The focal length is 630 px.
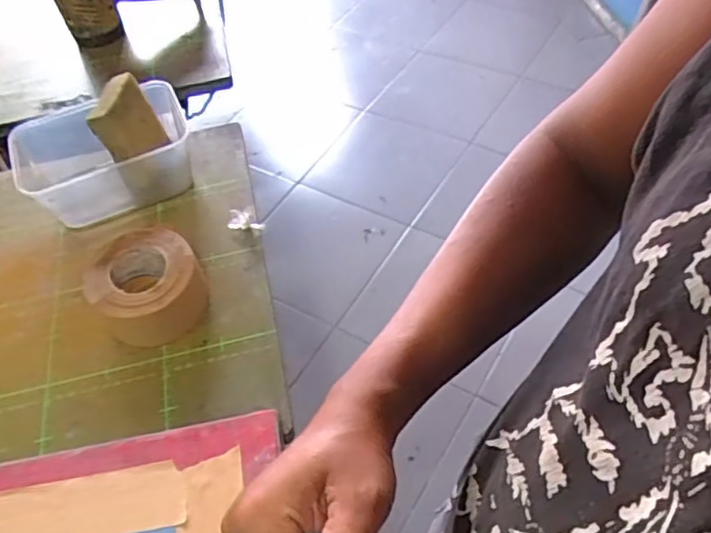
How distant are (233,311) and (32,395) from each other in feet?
0.60

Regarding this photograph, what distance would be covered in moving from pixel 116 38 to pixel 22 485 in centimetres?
62.8

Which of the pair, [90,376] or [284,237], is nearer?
[90,376]

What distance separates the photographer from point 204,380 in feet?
1.74

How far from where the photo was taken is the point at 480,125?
6.571ft

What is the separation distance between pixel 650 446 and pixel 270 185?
72.66 inches

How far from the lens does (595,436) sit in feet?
0.82

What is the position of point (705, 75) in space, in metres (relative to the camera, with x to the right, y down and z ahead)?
(0.140, -0.077, 0.252)

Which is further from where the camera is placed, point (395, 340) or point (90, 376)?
point (90, 376)

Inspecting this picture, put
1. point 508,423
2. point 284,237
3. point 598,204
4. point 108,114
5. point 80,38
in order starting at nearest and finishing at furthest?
point 508,423, point 598,204, point 108,114, point 80,38, point 284,237

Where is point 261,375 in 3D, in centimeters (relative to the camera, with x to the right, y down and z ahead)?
(-7.9, 9.2, 53.1)

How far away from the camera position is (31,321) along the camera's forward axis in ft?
1.94

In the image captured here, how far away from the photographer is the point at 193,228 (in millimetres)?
642

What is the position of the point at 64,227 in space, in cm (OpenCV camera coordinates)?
(-30.0, -4.0, 65.1)

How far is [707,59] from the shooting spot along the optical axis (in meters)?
0.25

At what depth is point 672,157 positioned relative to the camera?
0.27 metres

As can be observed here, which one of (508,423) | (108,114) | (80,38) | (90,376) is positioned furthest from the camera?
(80,38)

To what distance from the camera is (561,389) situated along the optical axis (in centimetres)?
29.1

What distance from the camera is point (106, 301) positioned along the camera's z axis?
530 mm

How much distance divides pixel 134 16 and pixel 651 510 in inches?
34.20

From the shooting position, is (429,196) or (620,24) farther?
(620,24)

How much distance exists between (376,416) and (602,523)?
0.390 ft

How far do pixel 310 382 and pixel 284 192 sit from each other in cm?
71.0
